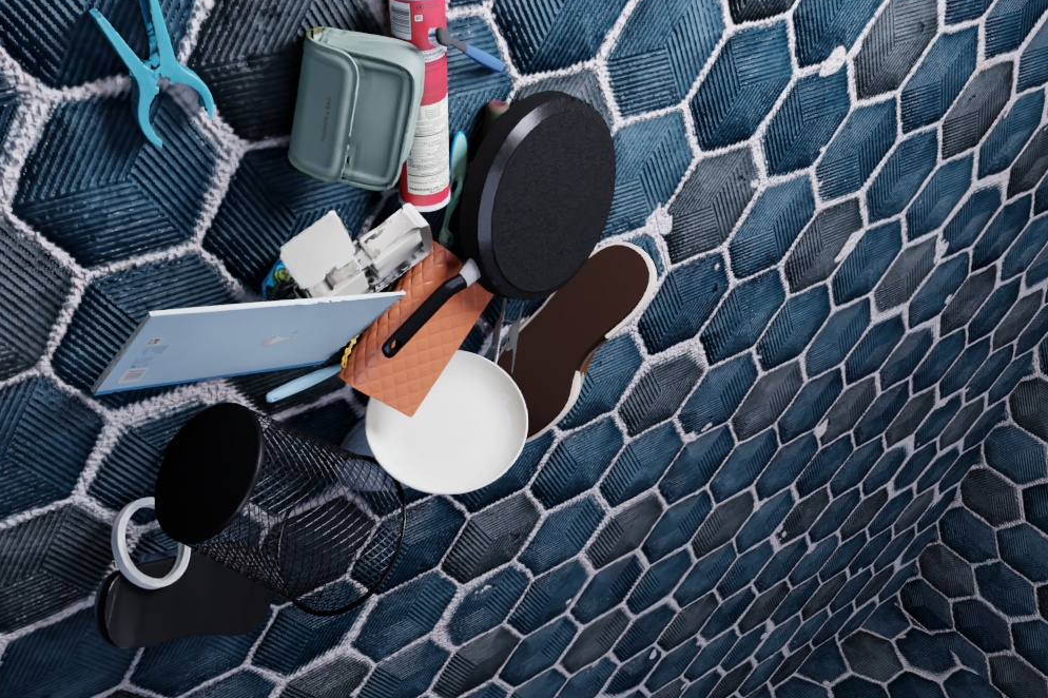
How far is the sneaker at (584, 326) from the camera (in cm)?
122.5
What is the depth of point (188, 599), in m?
1.038
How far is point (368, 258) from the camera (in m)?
0.886
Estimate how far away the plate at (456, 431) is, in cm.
109.3
